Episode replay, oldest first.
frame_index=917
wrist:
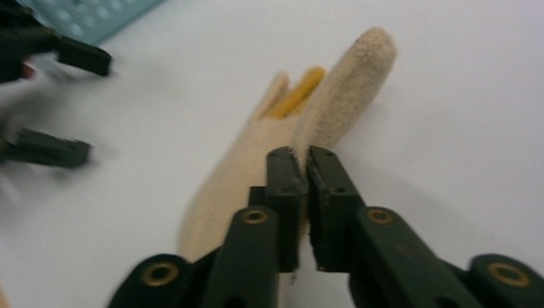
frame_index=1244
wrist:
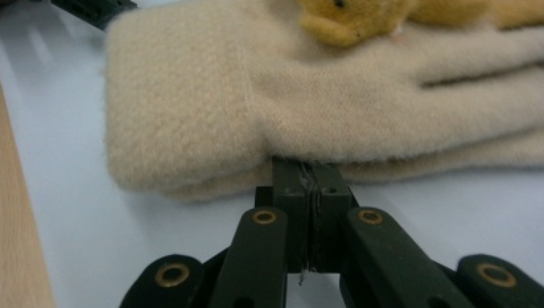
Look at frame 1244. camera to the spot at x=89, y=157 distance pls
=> 13.7cm.
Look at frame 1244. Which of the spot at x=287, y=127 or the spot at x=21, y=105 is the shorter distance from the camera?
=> The spot at x=287, y=127.
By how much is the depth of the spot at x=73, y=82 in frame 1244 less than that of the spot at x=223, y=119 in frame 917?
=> 4.7cm.
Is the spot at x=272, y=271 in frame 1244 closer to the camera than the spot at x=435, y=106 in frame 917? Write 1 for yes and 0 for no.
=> 1
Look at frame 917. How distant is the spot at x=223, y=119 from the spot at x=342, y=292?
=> 13.5cm.
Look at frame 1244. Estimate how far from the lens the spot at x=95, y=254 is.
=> 11.6cm.
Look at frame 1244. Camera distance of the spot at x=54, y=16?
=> 19.0cm.
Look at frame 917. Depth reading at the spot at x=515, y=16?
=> 21.1cm.
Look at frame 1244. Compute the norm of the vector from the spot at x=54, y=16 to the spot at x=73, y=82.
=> 6.7cm.
